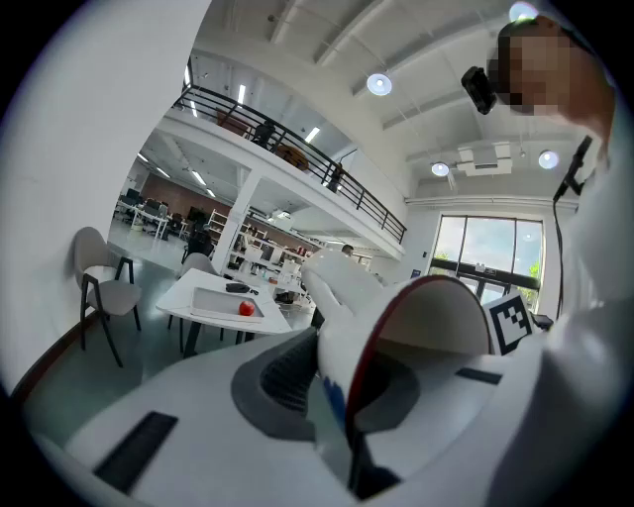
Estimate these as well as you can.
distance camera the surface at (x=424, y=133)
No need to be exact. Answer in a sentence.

The depth of the surface at (x=424, y=133) is 3.2 metres.

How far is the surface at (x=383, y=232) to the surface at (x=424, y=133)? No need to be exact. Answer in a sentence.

Measured point to point, the surface at (x=383, y=232) and the surface at (x=424, y=133) are 3.4 metres apart.

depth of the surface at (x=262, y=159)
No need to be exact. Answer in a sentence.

The camera's distance to the surface at (x=262, y=159) comes out to 2.5 metres.

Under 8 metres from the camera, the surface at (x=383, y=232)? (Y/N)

Y

